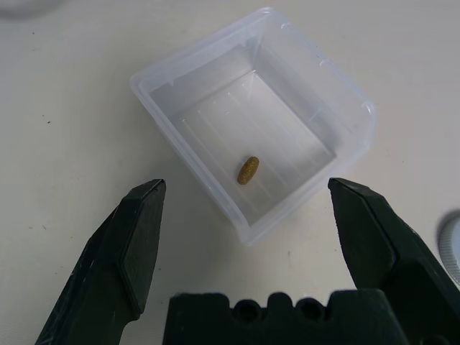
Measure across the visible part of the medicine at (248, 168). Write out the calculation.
True span ≈ 2.1 cm
Edge pixels: (239, 184), (256, 157)
Span in the image = sqrt((256 - 239)^2 + (184 - 157)^2) = 32 px
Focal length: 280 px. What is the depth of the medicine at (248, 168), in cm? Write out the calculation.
Depth = focal length * true span / span in the image = 280 * 2.1 / 32 = 18.4 cm
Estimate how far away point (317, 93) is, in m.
0.200
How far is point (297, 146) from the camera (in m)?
0.202
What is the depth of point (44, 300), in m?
0.154
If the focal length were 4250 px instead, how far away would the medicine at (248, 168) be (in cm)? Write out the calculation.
Depth = focal length * true span / span in the image = 4250 * 2.1 / 32 = 278.9 cm
